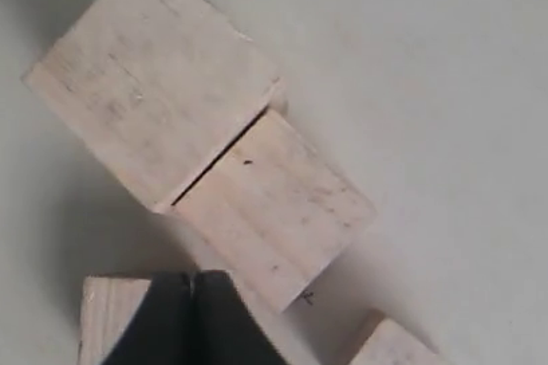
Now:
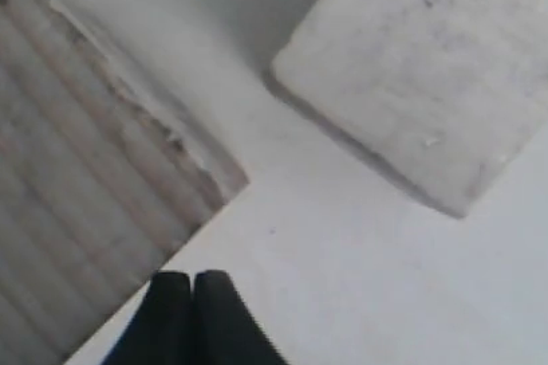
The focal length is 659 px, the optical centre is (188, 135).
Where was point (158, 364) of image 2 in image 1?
on the gripper
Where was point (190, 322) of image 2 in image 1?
on the gripper
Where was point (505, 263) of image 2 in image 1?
out of view
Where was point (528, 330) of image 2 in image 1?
out of view
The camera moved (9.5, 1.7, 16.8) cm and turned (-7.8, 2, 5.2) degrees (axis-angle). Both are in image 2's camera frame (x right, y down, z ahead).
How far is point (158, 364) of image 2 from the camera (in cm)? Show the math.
Same point in image 1: it moves with the camera, so can't triangulate
Depth by eye ~ 8.5 cm
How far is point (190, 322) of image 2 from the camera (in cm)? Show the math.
Same point in image 1: it moves with the camera, so can't triangulate
Depth by eye ~ 9.9 cm
